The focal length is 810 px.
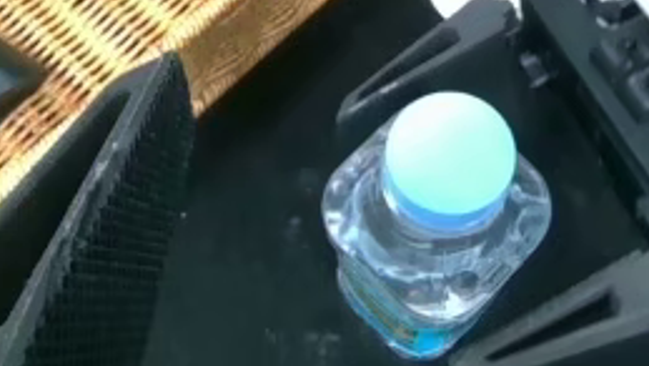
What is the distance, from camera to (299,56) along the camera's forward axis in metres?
0.380

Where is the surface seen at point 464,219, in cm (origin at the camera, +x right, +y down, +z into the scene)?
(3.4, 0.9, 19.2)

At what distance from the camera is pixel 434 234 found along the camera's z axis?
203mm

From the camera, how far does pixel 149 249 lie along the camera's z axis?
0.113m

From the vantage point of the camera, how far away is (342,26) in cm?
38.4

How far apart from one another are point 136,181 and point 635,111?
7.17 inches

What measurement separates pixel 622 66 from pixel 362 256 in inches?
3.96

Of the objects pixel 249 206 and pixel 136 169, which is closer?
pixel 136 169

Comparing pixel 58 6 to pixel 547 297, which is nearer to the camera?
pixel 547 297

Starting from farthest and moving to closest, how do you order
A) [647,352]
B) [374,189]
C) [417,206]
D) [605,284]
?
1. [647,352]
2. [605,284]
3. [374,189]
4. [417,206]

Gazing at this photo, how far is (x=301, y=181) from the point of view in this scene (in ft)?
1.189

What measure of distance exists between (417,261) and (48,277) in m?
0.140

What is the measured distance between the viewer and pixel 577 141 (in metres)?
0.360

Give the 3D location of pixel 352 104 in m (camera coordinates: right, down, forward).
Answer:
(0.010, -0.028, 0.285)

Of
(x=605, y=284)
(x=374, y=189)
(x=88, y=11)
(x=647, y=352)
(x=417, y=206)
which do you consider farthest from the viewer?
(x=88, y=11)

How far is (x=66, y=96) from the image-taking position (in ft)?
1.182

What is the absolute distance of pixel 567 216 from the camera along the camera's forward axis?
0.349 metres

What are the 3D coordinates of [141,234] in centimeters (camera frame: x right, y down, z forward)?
(-2.3, 0.6, 11.0)

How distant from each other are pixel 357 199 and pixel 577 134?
175 millimetres

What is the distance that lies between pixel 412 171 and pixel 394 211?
1.8 cm

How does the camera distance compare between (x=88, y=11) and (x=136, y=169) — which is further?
(x=88, y=11)

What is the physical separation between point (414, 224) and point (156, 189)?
97 mm

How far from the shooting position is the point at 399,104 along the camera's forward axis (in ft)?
0.933
